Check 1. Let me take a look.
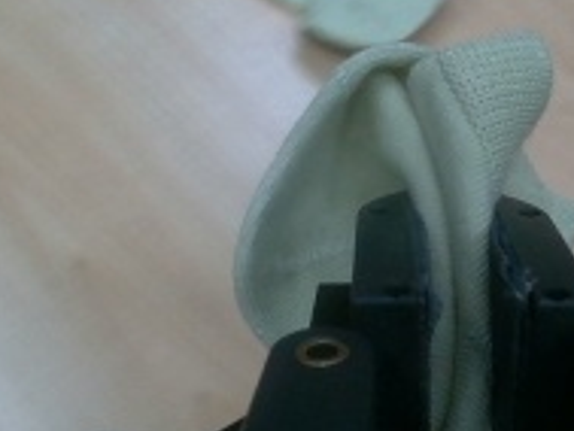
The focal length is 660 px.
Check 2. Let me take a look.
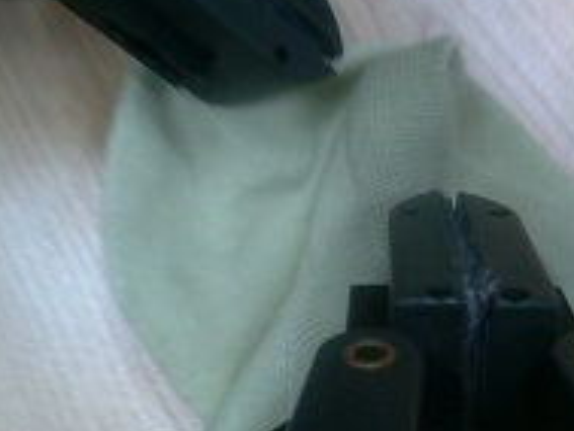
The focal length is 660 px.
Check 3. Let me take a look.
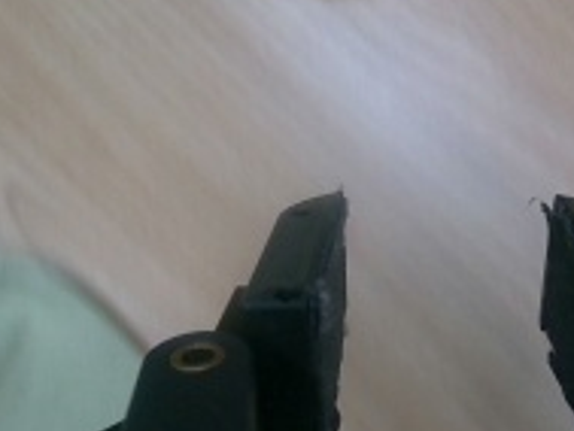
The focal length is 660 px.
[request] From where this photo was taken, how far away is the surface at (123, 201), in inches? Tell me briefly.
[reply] 7.7 inches, roughly.
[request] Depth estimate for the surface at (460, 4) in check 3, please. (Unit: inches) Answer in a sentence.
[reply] It's about 8.2 inches away.
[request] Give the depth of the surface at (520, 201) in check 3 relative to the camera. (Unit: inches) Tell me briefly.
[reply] About 7.3 inches.
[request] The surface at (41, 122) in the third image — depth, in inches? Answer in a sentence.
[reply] It's 8.2 inches away.
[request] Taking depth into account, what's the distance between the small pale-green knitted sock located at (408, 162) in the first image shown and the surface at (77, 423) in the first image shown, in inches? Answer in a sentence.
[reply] My estimate is 5.6 inches.
